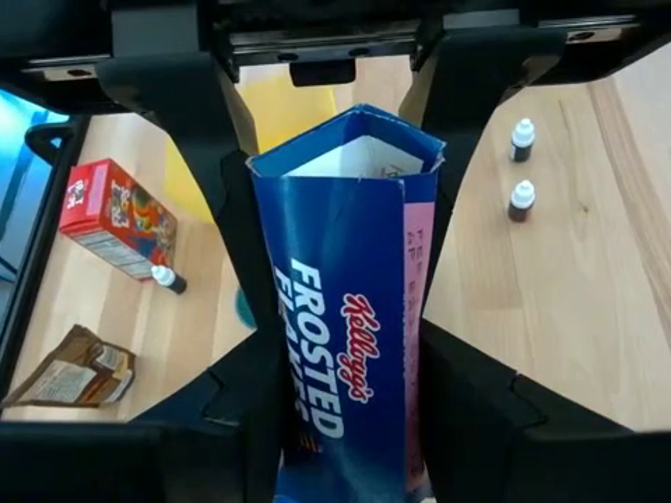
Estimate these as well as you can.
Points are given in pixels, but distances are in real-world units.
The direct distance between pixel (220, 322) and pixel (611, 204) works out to 37 cm.
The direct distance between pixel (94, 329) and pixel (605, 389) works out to 48 cm.
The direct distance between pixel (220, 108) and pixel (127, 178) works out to 37 cm.
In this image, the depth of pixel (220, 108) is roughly 11 cm.
